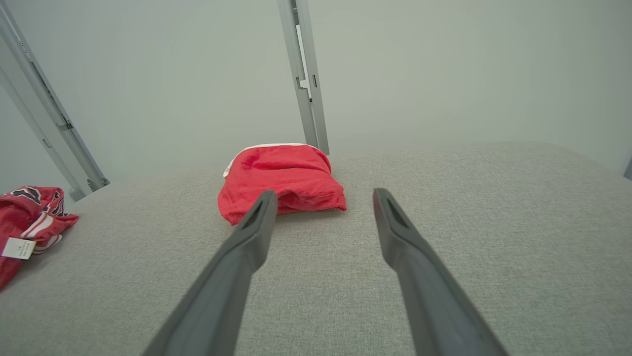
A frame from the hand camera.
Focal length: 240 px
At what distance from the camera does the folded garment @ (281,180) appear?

329mm.

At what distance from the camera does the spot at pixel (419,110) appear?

717mm.

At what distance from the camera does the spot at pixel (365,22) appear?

635mm.

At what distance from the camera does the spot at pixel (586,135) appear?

664mm.

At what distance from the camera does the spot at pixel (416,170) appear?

394mm.

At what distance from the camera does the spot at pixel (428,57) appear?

648mm.

